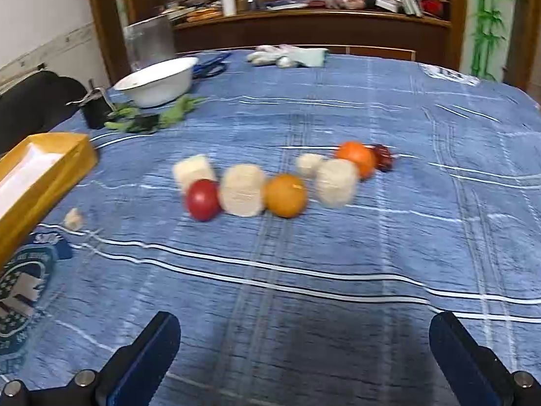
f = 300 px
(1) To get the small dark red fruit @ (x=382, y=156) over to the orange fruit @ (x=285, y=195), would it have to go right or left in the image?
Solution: left
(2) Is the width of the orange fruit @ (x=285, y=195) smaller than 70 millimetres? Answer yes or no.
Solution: Yes
